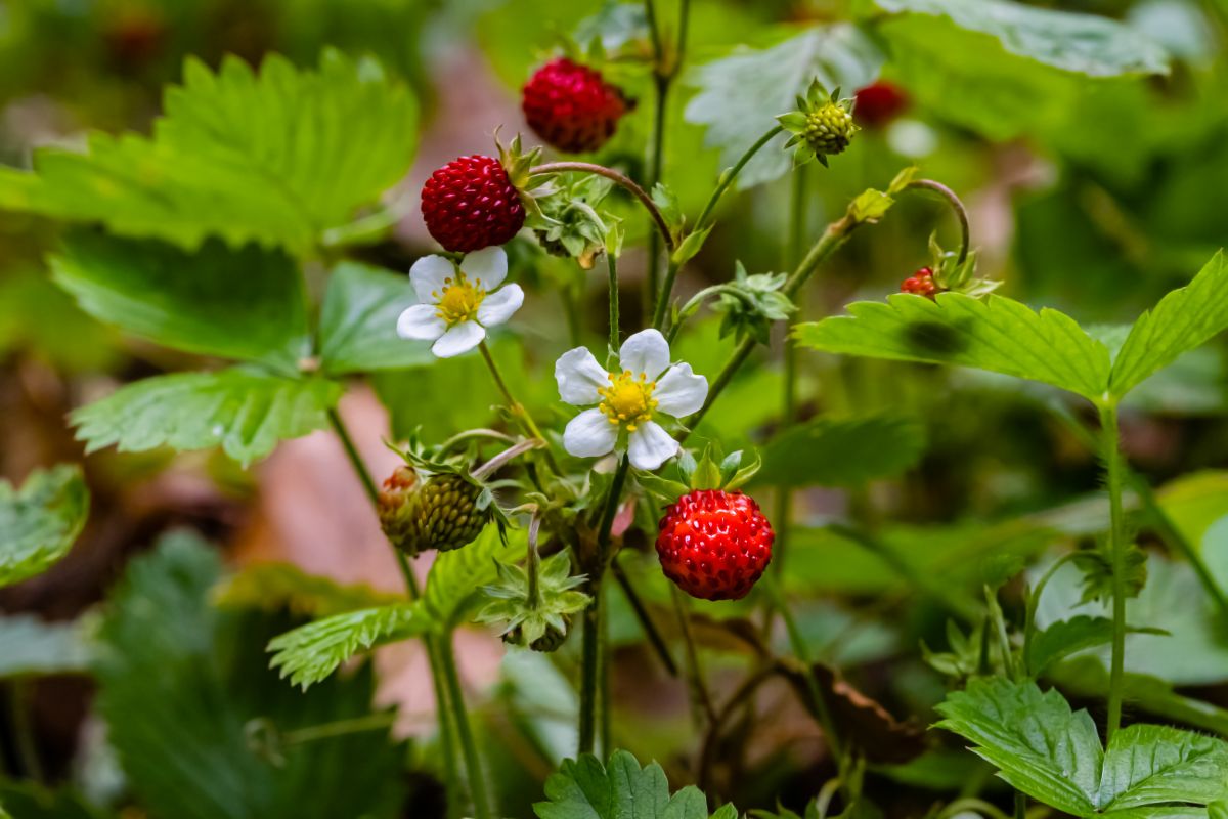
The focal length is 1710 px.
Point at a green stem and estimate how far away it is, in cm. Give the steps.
Position in the image: (1117, 558)
Edges: (1110, 400), (1115, 732)
Span in the image = sqrt((1115 - 1110)^2 + (732 - 400)^2) = 332 px
Real span ≈ 4.0 cm
Depth = focal length * real span / span in the image = 1710 * 4.0 / 332 = 20.6 cm
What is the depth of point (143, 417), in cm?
24.6
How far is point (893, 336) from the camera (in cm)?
20.7
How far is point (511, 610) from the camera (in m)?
0.192
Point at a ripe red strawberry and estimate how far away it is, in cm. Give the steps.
Position in the image: (714, 544)
Edges: (659, 528), (770, 560)
Span in the image = sqrt((770 - 659)^2 + (560 - 528)^2) = 116 px
Real span ≈ 1.3 cm
Depth = focal length * real span / span in the image = 1710 * 1.3 / 116 = 19.2 cm
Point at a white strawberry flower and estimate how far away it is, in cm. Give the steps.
Position in the image: (627, 400)
Edges: (567, 424), (706, 382)
Span in the image = sqrt((706 - 567)^2 + (424 - 382)^2) = 145 px
Real span ≈ 1.6 cm
Depth = focal length * real span / span in the image = 1710 * 1.6 / 145 = 18.9 cm
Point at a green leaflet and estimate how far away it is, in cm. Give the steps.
Position in the image: (970, 338)
Edges: (798, 326), (1107, 355)
Span in the image = sqrt((1107 - 798)^2 + (355 - 326)^2) = 310 px
Real span ≈ 3.7 cm
Depth = focal length * real span / span in the image = 1710 * 3.7 / 310 = 20.4 cm
